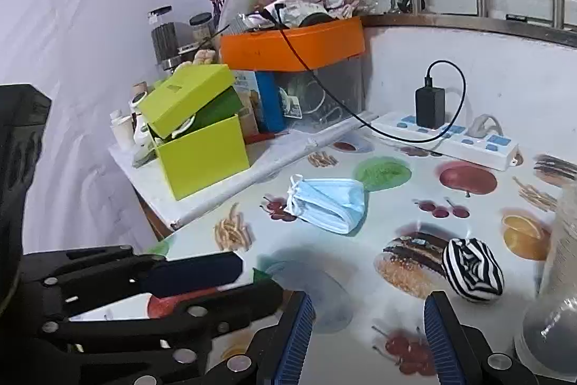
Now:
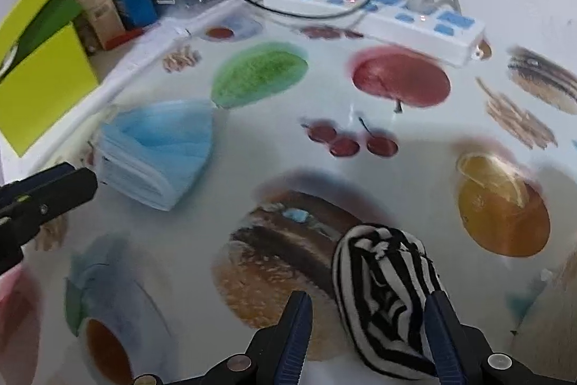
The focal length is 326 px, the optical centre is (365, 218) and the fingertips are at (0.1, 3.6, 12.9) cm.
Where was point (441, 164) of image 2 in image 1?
[494, 220]
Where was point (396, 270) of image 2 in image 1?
[476, 247]
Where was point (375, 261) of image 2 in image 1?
[466, 246]
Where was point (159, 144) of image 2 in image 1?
[341, 199]
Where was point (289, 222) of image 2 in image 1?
[415, 244]
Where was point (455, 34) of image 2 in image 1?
[498, 150]
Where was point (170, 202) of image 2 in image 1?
[348, 230]
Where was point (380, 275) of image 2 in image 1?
[469, 251]
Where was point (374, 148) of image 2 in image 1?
[456, 214]
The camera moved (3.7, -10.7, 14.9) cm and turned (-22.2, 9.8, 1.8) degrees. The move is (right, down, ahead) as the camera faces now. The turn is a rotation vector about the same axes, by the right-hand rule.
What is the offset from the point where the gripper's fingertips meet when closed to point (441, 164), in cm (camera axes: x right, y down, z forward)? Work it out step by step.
Match in image 1: (494, 220)
Lens distortion: small
Without the rotation = (494, 220) rotated by (22.2, -9.8, -1.8) degrees = (438, 87)
Disparity in y = 87 - 164 = -77 px
Pixels from centre = 87 - 218 = -131 px
Depth = (focal length × move down - pixels from centre × move ahead) / disparity = (326 × (-10.7) - (-131) × 14.9) / (-77) = (-3488.2 - (-1951.9)) / (-77) = -1536.3 / (-77) = 20.0 cm
Right of the camera ≈ 4.8 cm
Down from the camera ≈ -3.4 cm
Offset = (right, down, depth) - fingertips = (4.8, -3.4, 20.0) - (0.1, 3.6, 12.9) = (4.7, -7.0, 7.1) cm
Between the fingers? no
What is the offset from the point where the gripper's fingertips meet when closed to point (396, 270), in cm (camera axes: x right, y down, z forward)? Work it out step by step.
Match in image 1: (476, 247)
Lens distortion: small
Without the rotation = (476, 247) rotated by (22.2, -9.8, -1.8) degrees = (418, 116)
Disparity in y = 116 - 270 = -154 px
Pixels from centre = 116 - 218 = -102 px
Depth = (focal length × move down - pixels from centre × move ahead) / disparity = (326 × (-10.7) - (-102) × 14.9) / (-154) = (-3488.2 - (-1519.8)) / (-154) = -1968.4 / (-154) = 12.8 cm
Right of the camera = (x - centre x) × depth / focal length = (396 - 365) × 12.8 / 326 = 1.2 cm
Down from the camera = (y - centre y) × depth / focal length = (270 - 218) × 12.8 / 326 = 2.0 cm
Offset = (right, down, depth) - fingertips = (1.2, 2.0, 12.8) - (0.1, 3.6, 12.9) = (1.1, -1.6, -0.1) cm
Between the fingers? maybe
